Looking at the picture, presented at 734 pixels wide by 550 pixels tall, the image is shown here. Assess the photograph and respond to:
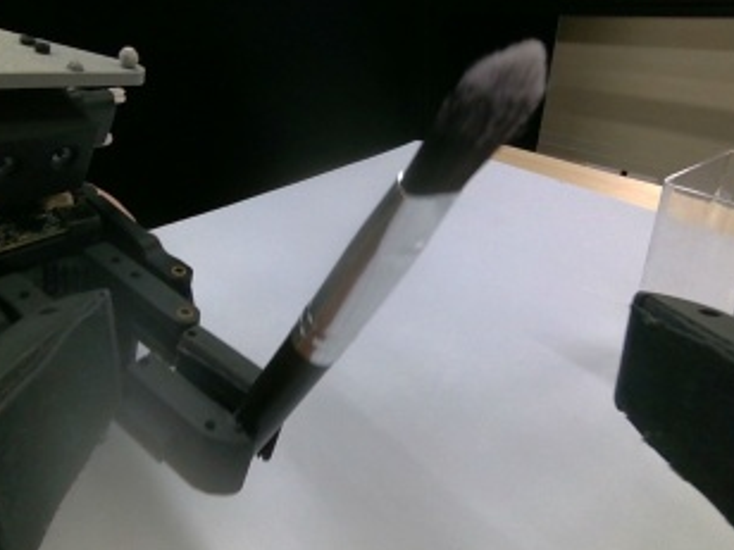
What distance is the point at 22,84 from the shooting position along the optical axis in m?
0.121

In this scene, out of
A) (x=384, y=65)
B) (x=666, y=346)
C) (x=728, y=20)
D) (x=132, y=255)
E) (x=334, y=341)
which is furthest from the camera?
(x=728, y=20)

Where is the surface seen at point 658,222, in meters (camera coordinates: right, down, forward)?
(0.132, -0.024, 0.248)

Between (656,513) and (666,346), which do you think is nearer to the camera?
(666,346)

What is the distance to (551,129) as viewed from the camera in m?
1.678

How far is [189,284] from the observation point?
17.4cm

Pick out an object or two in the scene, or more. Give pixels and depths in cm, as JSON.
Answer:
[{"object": "brush", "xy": [375, 267], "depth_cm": 9.3}]

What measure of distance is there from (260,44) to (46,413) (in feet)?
2.837

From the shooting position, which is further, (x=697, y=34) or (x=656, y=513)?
(x=697, y=34)

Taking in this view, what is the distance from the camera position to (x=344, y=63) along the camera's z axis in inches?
37.32

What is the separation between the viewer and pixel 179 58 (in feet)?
2.428

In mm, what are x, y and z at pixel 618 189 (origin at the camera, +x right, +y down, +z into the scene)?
(240, -83, 520)

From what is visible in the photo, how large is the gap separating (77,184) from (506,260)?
0.291 metres

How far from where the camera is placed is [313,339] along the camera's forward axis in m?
0.106

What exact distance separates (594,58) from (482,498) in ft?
5.119

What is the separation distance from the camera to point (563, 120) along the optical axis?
163.2cm

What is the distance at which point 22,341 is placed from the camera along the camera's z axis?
0.064 m

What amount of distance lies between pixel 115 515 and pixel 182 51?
2.292ft
